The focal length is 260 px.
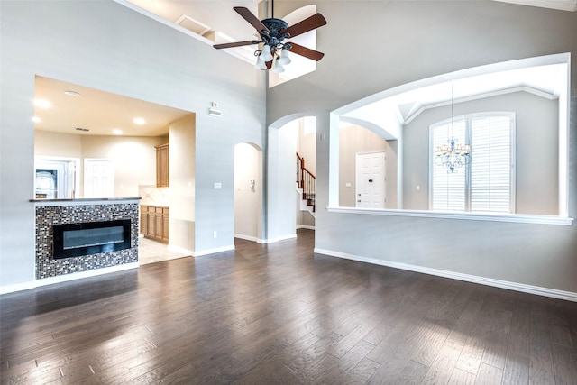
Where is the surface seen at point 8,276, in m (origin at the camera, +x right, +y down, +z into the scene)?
(-3.42, 1.02, 3.22)

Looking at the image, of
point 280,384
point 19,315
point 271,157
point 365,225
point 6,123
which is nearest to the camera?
point 280,384

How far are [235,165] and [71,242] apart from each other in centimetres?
396

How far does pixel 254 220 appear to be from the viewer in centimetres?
657

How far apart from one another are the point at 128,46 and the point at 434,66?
182 inches

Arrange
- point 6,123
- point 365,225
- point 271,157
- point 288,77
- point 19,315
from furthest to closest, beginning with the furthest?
point 288,77 > point 271,157 > point 365,225 > point 6,123 > point 19,315

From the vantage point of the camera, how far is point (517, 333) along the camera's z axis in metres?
2.32

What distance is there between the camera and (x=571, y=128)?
3066mm

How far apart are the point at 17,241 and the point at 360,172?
7786 millimetres

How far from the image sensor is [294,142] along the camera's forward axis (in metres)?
6.88

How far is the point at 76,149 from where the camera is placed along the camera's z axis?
6945 mm

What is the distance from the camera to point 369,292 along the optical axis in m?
3.24

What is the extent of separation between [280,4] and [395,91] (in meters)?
3.61

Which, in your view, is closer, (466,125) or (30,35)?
(30,35)

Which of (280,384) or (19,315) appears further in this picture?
(19,315)

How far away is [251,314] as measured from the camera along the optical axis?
2.64 metres

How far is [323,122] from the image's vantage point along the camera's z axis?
5.25m

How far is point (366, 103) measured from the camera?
15.8ft

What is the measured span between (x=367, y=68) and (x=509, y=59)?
1.98 metres

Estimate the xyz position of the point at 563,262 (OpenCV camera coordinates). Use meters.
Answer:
(3.24, 0.83, 3.10)

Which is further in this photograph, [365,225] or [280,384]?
[365,225]

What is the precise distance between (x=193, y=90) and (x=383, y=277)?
15.0 feet

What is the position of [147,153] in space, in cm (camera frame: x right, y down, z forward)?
(-397, -109, 741)
